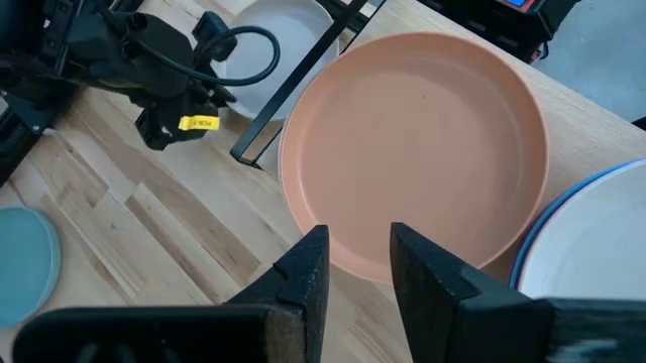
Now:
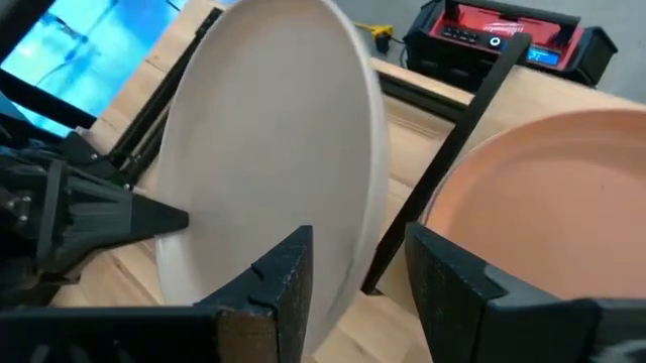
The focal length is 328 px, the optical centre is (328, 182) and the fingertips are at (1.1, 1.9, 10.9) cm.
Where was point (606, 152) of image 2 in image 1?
[434, 70]
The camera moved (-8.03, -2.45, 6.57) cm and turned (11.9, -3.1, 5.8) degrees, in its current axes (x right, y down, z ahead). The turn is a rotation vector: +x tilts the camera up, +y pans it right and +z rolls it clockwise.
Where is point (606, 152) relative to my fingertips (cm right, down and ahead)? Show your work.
In image 1: (434, 70)
Lens distortion: small
Without the rotation = (434, 70) rotated by (-11.9, 3.1, -5.8) degrees = (440, 130)
Parallax in x = 440 - 606 = -166 px
Pixels from centre = 440 - 328 = 112 px
Depth = (focal length · move right - pixels from centre · move ahead) / parallax = (328 · (-8.03) - 112 · 6.57) / (-166) = (-2633.84 - 735.84) / (-166) = -3369.68 / (-166) = 20.3 cm
Right of the camera ≈ 17.4 cm
Down from the camera ≈ -1.9 cm
Offset = (right, down, depth) - fingertips = (17.4, -1.9, 20.3) - (1.1, 1.9, 10.9) = (16.3, -3.8, 9.4) cm
If I closed now, would that point be between the fingertips? no
